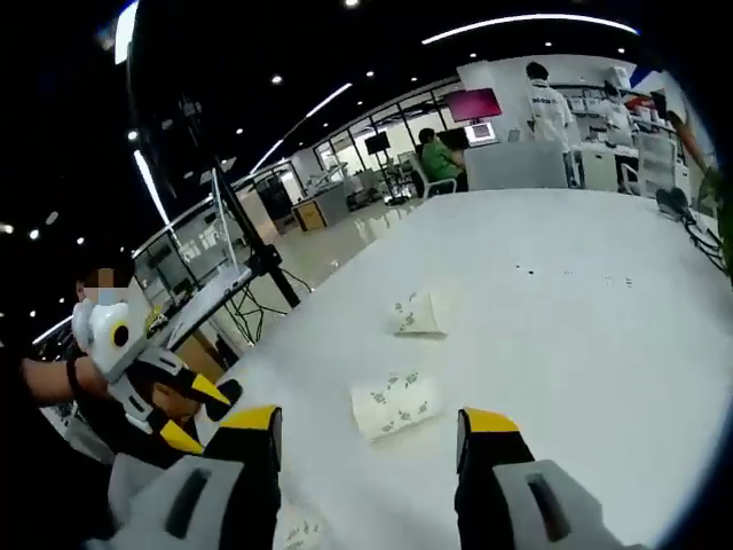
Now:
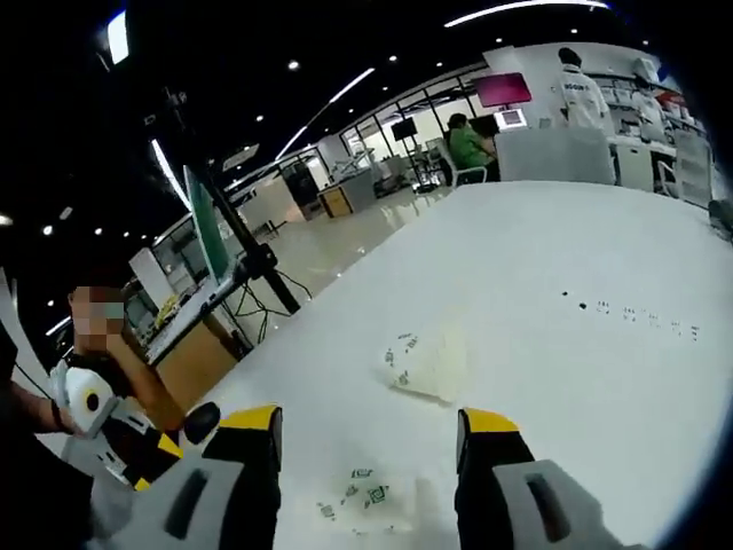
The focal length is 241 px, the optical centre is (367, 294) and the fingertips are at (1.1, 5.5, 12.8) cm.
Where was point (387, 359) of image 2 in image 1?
[397, 308]
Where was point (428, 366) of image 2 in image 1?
[425, 311]
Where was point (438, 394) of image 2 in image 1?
[434, 331]
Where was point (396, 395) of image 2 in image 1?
[402, 339]
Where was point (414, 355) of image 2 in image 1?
[415, 303]
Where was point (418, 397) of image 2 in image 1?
[419, 337]
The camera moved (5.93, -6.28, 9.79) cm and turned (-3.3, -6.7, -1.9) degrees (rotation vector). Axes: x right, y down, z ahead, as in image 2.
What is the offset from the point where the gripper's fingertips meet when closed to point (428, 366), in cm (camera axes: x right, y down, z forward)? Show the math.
In image 1: (425, 311)
Lens distortion: small
Without the rotation = (425, 311) rotated by (3.3, 6.7, 1.9) degrees = (455, 300)
Parallax in y = 300 − 366 = -66 px
Pixels from centre = 300 − 294 = 6 px
Depth = (focal length × move down − pixels from centre × move ahead) / parallax = (241 × (-6.28) − 6 × 9.79) / (-66) = (-1513.48 − 58.74) / (-66) = -1572.22 / (-66) = 23.8 cm
Right of the camera ≈ 6.4 cm
Down from the camera ≈ 7.5 cm
From the fingertips = (right, down, depth) − fingertips = (6.4, 7.5, 23.8) − (1.1, 5.5, 12.8) = (5.3, 2.0, 11.0) cm
Would closing now pinch that exact spot? no
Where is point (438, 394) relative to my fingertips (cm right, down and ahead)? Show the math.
In image 1: (434, 331)
Lens distortion: too large to triangulate
Depth by eye ≈ 22.7 cm
Right of the camera ≈ 7.3 cm
Down from the camera ≈ 10.4 cm
From the fingertips = (right, down, depth) − fingertips = (7.3, 10.4, 22.7) − (1.1, 5.5, 12.8) = (6.2, 4.9, 9.9) cm
Would closing now pinch that exact spot? no
